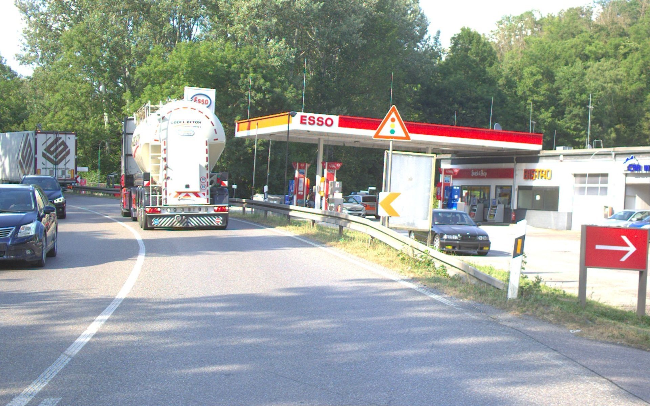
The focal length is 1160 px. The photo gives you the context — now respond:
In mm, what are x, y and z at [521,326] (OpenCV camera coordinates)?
(2207, 1416, 12907)

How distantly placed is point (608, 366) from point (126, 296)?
7364 millimetres

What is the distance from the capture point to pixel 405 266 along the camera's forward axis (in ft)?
64.0

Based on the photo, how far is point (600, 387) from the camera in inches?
345

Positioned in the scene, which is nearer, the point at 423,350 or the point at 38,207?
the point at 423,350

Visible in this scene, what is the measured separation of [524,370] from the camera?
945 centimetres

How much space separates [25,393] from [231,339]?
3141 millimetres

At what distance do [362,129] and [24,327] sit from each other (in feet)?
166

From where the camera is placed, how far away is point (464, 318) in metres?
12.9

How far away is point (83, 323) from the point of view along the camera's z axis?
12.4 meters

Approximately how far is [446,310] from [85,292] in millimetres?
5171

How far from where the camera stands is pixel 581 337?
12.5 meters

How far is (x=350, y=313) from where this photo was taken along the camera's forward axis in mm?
13372

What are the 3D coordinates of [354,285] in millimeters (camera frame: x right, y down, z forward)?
(462, 1242, 16826)

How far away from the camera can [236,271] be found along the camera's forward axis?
763 inches

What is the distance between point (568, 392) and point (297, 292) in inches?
307

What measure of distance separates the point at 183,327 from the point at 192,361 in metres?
2.19

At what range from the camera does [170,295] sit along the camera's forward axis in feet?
51.2

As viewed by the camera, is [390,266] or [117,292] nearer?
[117,292]

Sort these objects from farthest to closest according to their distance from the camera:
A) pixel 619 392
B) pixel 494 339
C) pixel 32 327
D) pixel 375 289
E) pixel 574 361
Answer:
pixel 375 289
pixel 32 327
pixel 494 339
pixel 574 361
pixel 619 392

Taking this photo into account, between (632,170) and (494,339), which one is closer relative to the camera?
(494,339)

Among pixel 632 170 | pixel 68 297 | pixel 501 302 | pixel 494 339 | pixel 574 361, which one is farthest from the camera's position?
pixel 632 170

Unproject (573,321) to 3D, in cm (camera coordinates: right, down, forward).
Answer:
(283, 137, 1306)
